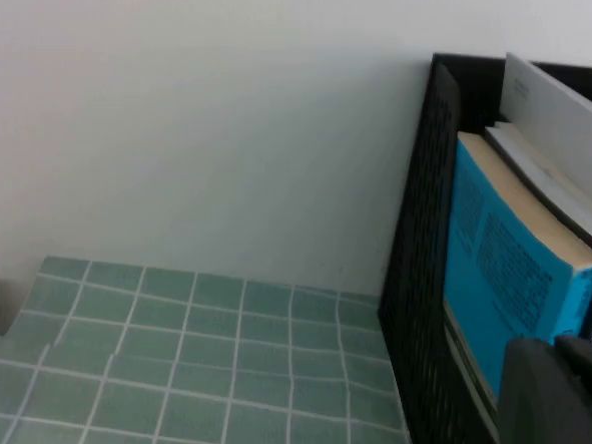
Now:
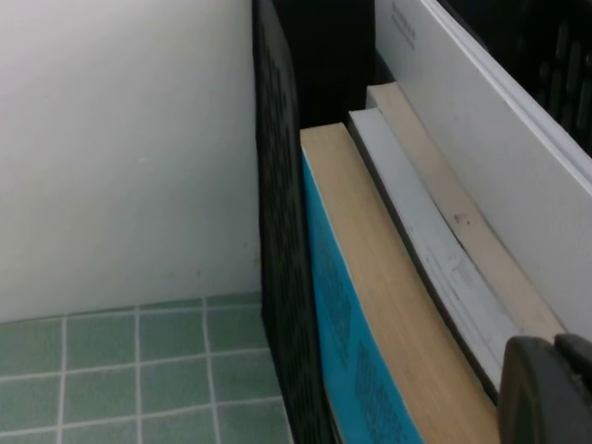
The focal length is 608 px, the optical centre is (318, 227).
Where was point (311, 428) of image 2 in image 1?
[421, 351]
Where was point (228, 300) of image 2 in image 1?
[355, 297]
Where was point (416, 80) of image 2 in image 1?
[527, 117]
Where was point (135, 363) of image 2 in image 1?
[288, 318]
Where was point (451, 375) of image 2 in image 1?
[540, 216]
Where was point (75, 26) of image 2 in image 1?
[324, 74]
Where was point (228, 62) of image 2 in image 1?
[403, 112]
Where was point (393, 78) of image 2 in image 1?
[510, 121]
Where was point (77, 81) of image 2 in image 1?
[314, 108]
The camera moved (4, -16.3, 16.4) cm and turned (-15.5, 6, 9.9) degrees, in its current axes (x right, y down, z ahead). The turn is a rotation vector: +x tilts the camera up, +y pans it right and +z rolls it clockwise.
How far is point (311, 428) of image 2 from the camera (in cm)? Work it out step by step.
Match in image 1: (421, 351)
Lens distortion: small
Corrected for the turn = (421, 351) rotated by (15.5, -6, -9.9) degrees = (360, 171)
Disparity in y = 171 − 428 = -257 px
Pixels from centre = 171 − 227 = -56 px
Depth = (focal length × move down − pixels from centre × move ahead) / disparity = (608 × (-16.3) − (-56) × 16.4) / (-257) = (-9910.4 − (-918.4)) / (-257) = -8992 / (-257) = 35.0 cm
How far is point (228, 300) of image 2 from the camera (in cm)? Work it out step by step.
Match in image 1: (355, 297)
Lens distortion: small
Corrected for the turn = (355, 297) rotated by (15.5, -6, -9.9) degrees = (288, 130)
Disparity in y = 130 − 300 = -170 px
Pixels from centre = 130 − 227 = -97 px
Depth = (focal length × move down − pixels from centre × move ahead) / disparity = (608 × (-16.3) − (-97) × 16.4) / (-170) = (-9910.4 − (-1590.8)) / (-170) = -8319.6 / (-170) = 48.9 cm
